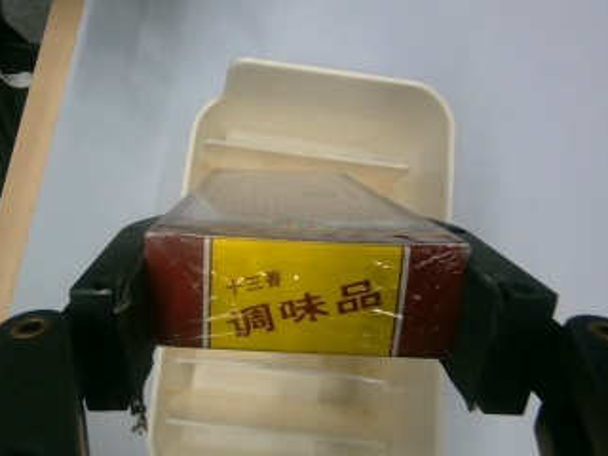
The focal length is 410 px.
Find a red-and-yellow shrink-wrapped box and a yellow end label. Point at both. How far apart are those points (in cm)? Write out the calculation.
Red-and-yellow shrink-wrapped box: pixel (297, 266), depth: about 7.0 cm
Yellow end label: pixel (303, 295), depth: about 7.0 cm
Difference in the image plane: about 0.5 cm
Depth difference = 7.0 - 7.0 = 0.0 cm
Straight-line distance = sqrt(difference in the image plane^2 + depth difference^2) = sqrt(0.5^2 + 0.0^2) = 0.5 cm
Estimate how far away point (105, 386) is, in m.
0.069
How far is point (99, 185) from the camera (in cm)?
30.0
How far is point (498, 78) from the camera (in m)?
0.330
